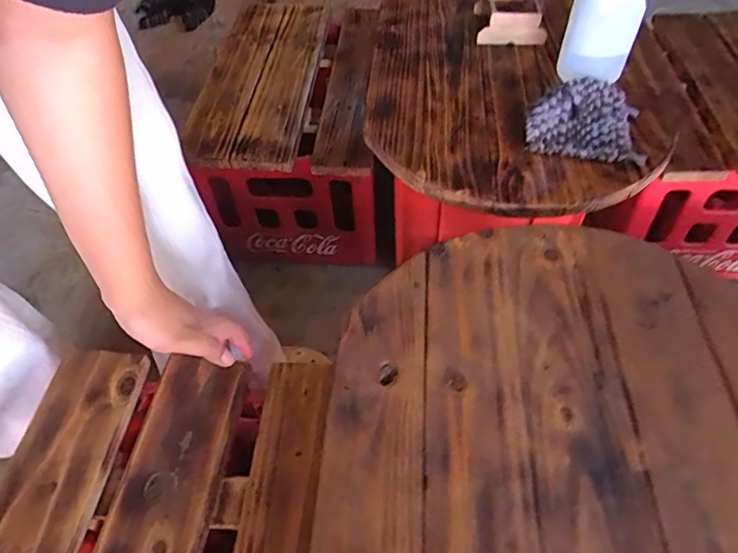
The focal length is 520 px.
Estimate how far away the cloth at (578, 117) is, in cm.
61.6
